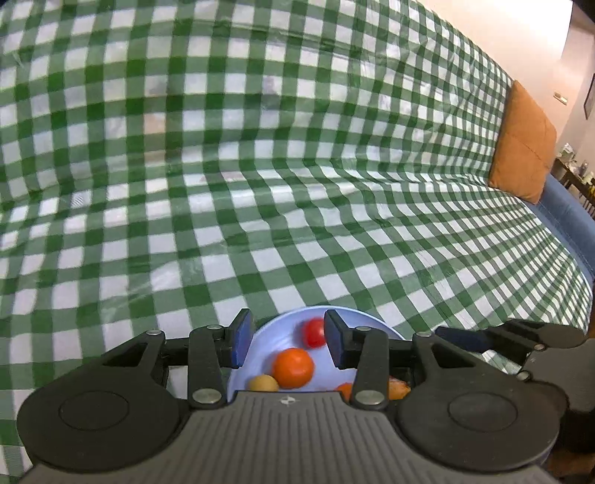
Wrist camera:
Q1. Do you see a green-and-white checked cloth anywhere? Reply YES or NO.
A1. YES

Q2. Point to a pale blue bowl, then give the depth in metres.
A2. [286, 320], 0.256 meters

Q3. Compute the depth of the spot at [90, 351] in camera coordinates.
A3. 0.199 meters

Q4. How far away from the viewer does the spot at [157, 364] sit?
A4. 0.072 meters

